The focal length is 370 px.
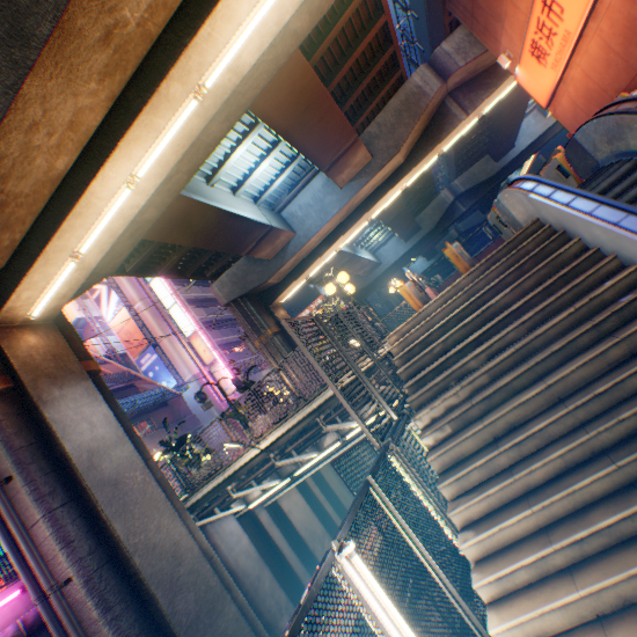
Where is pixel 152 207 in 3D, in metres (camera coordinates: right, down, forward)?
(-4.59, -3.07, 10.57)

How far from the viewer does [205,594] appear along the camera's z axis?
29.1 feet

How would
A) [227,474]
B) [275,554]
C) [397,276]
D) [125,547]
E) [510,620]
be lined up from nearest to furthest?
[510,620] < [125,547] < [227,474] < [275,554] < [397,276]

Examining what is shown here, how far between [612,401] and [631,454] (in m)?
0.78

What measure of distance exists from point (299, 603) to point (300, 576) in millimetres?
13123

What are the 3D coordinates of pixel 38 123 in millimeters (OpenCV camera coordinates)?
(-5061, -3543, 7032)

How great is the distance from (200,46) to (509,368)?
25.8 ft

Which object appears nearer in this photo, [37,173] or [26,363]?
[37,173]

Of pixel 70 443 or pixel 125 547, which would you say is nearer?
pixel 125 547

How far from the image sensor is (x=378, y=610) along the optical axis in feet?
10.2

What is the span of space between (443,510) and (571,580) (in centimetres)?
206

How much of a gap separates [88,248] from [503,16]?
14284 mm

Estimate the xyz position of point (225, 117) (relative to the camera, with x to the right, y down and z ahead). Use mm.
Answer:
(-2323, -5065, 9559)

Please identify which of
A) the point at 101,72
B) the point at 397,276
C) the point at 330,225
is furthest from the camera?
the point at 397,276

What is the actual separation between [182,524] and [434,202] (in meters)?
36.6

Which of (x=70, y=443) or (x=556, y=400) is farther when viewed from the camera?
(x=70, y=443)

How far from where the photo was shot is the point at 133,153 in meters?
8.01

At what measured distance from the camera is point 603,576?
10.9 ft

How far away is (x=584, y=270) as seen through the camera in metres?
5.85

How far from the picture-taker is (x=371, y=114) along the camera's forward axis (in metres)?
18.5

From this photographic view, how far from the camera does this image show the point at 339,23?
12283mm

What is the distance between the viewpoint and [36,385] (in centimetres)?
935

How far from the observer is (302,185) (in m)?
19.0
